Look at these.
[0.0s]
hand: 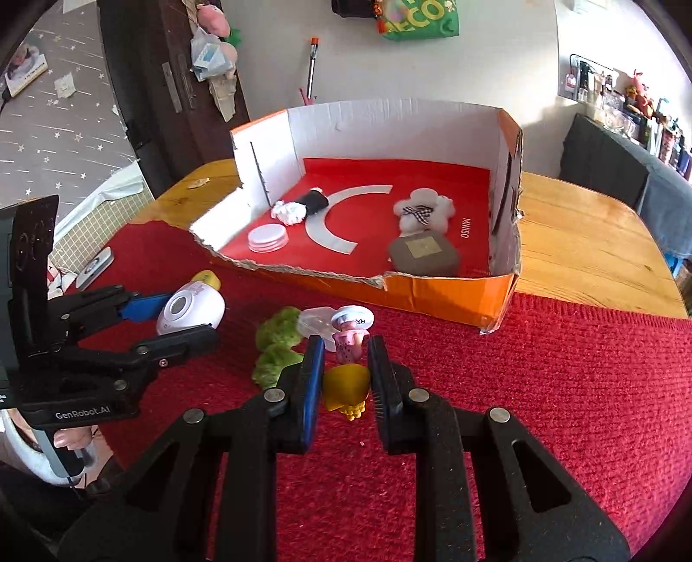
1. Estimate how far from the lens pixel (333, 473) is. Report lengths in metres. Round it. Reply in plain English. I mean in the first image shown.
That's 0.11 m.
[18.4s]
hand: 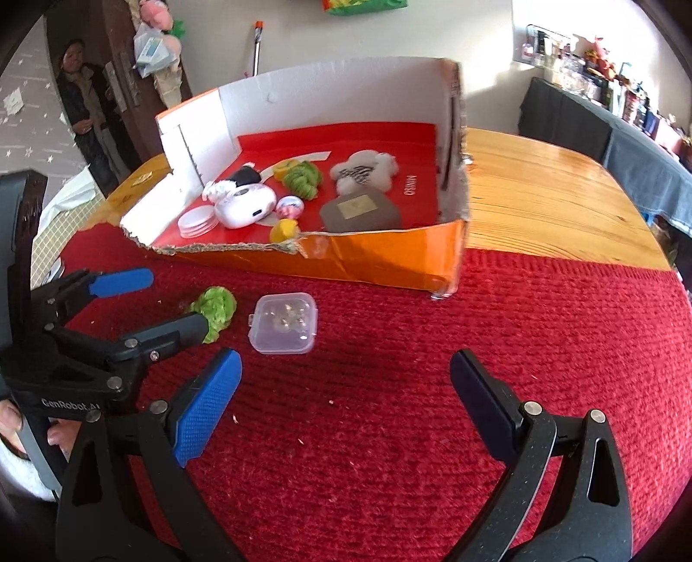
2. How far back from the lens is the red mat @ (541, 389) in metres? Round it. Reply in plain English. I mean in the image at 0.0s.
That's 0.12 m.
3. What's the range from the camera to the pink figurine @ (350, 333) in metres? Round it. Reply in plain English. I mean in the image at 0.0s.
That's 0.11 m.
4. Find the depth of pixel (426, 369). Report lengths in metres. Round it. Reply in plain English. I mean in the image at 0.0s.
0.15 m from the camera.
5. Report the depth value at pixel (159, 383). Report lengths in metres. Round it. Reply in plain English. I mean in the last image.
That's 0.13 m.
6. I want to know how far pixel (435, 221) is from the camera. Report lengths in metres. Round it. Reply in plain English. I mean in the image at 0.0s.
Roughly 0.23 m from the viewpoint.
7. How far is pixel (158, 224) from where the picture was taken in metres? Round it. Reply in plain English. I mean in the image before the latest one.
About 0.37 m from the camera.
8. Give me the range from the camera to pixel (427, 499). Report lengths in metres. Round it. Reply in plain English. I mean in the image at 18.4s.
It's roughly 0.08 m from the lens.
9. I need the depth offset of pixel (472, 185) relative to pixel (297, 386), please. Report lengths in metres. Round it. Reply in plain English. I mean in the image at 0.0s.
0.19 m more distance.
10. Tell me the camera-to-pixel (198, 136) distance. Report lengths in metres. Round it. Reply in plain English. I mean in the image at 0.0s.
It's roughly 0.86 m from the lens.
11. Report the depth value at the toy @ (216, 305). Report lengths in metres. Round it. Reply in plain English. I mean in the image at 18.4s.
Somewhere near 0.14 m.
